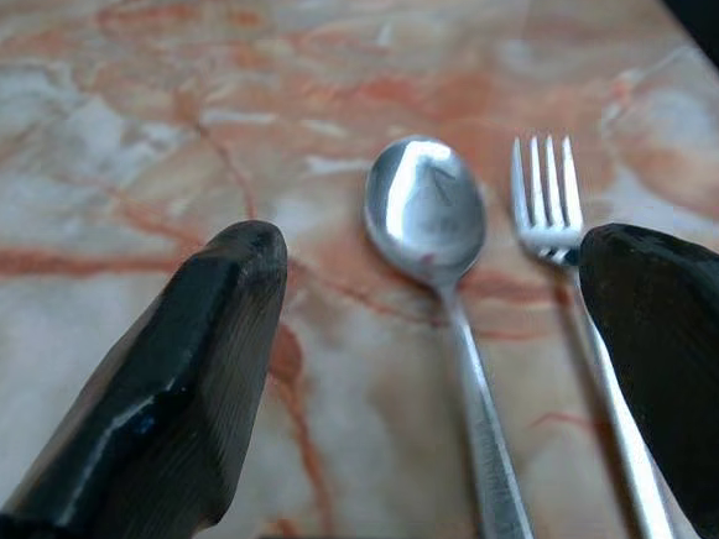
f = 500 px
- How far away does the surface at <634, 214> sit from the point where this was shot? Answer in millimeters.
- 176 mm
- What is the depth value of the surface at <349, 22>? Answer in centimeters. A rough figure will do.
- 32 cm
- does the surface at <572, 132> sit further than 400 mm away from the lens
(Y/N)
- N
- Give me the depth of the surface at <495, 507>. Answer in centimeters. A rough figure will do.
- 11 cm
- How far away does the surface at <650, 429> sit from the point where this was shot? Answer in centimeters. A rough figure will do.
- 8 cm
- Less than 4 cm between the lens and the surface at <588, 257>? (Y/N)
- N
